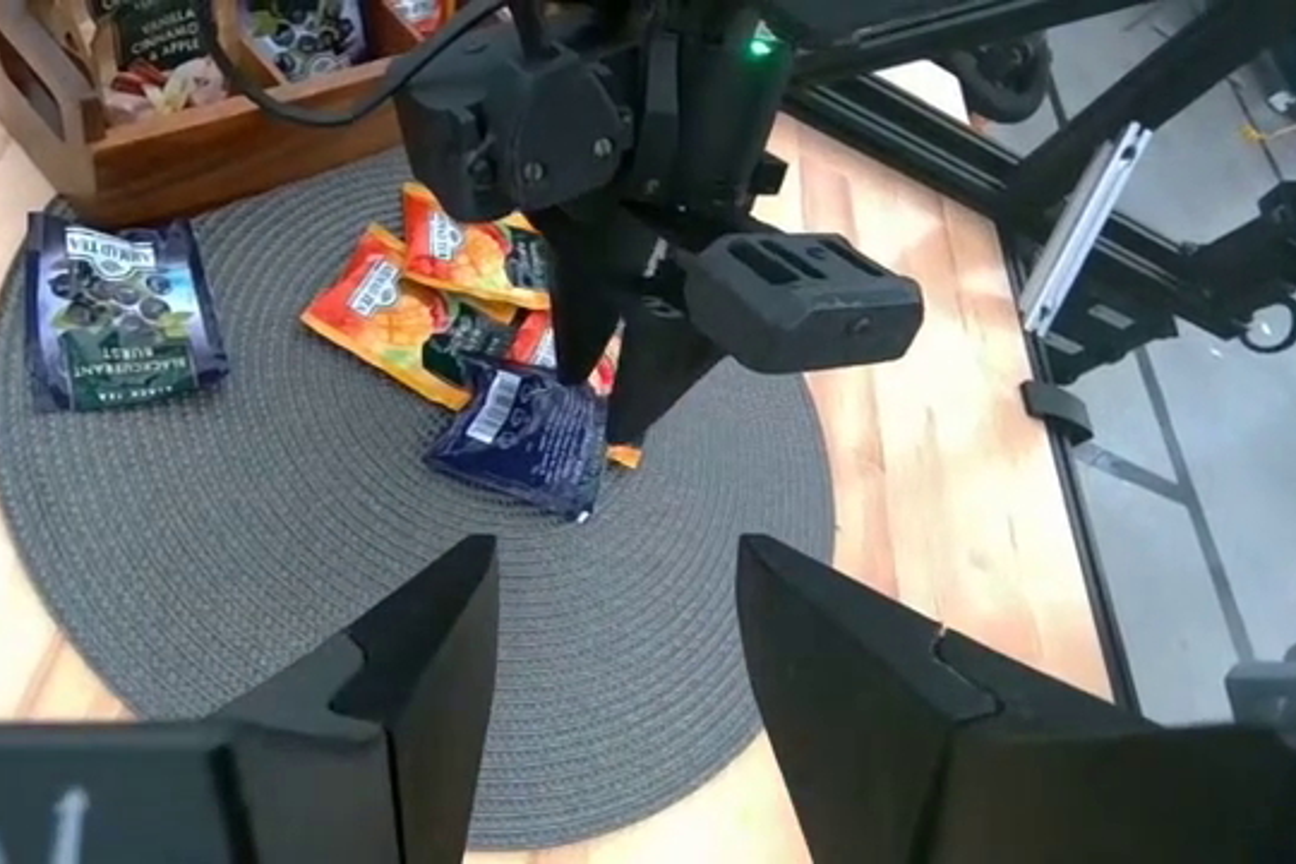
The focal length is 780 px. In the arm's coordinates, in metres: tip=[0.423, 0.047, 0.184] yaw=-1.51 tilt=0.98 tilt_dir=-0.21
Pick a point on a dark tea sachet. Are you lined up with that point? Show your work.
Dark tea sachet: pixel (126, 349)
Where the gripper would land, going straight down: (372, 784)
Offset right in the picture ≈ -0.110 m
Offset up in the picture ≈ 0.136 m
Picture right, in the arm's axes = (cos(yaw), sin(yaw)) = (cos(-1.51), sin(-1.51)) = (0.061, -0.998)
Picture up, in the arm's axes = (-sin(yaw), cos(yaw)) = (0.998, 0.061)
Move = offset right × picture right + offset up × picture up = -0.110 × (0.061, -0.998) + 0.136 × (0.998, 0.061) = (0.129, 0.118) m
New position = tip + move = (0.423, 0.047) + (0.129, 0.118) = (0.552, 0.165) m
Length of the move = √(0.129² + 0.118²) = 0.175 m
Lined up (within 0.02 m)? 0.175 ≥ 0.02, so no
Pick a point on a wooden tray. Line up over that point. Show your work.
Wooden tray: pixel (142, 171)
Where the gripper would land, going straight down: (372, 784)
Offset right in the picture ≈ -0.118 m
Offset up in the picture ≈ 0.190 m
Picture right, in the arm's axes = (cos(yaw), sin(yaw)) = (cos(-1.51), sin(-1.51)) = (0.061, -0.998)
Picture up, in the arm's axes = (-sin(yaw), cos(yaw)) = (0.998, 0.061)
Move = offset right × picture right + offset up × picture up = -0.118 × (0.061, -0.998) + 0.190 × (0.998, 0.061) = (0.182, 0.129) m
New position = tip + move = (0.423, 0.047) + (0.182, 0.129) = (0.605, 0.176) m
Length of the move = √(0.182² + 0.129²) = 0.223 m
Already lined up (within 0.02 m)? 0.223 ≥ 0.02, so no
